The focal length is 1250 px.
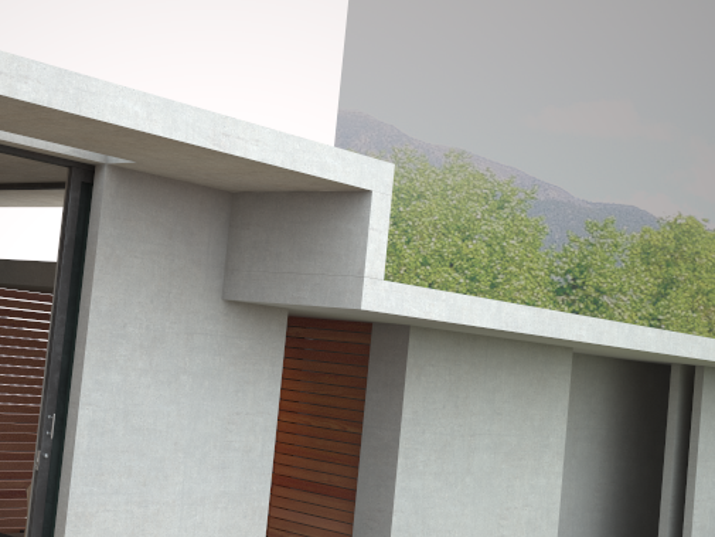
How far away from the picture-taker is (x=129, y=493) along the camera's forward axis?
9.84m

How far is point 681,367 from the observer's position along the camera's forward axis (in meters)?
18.5

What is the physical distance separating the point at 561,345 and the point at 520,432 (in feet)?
3.60

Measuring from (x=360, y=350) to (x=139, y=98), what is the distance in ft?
20.0

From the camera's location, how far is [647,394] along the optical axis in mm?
20243

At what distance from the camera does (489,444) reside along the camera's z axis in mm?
13946

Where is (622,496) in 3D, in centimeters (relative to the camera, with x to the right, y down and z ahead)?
(398, 346, 1968)

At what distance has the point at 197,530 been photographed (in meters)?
10.5

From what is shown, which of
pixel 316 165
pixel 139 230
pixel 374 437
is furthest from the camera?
pixel 374 437

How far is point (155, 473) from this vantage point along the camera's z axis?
10.0 m

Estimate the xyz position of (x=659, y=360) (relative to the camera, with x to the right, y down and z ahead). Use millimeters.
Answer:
(4094, 1257, 17772)

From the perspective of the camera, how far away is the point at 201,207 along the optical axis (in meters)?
10.4

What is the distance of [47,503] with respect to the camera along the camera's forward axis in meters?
9.47

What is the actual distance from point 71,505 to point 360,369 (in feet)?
15.2

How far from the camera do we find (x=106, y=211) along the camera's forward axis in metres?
9.55

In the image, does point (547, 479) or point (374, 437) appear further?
point (547, 479)

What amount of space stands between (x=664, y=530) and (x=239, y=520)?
9.28 m

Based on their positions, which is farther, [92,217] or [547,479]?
[547,479]

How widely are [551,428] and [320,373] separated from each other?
3.03m

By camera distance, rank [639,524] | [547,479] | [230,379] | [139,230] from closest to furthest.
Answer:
[139,230], [230,379], [547,479], [639,524]

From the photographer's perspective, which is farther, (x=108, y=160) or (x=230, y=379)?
(x=230, y=379)

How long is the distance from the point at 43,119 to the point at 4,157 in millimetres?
2182

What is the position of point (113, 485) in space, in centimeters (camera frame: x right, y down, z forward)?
(-191, 170, 971)
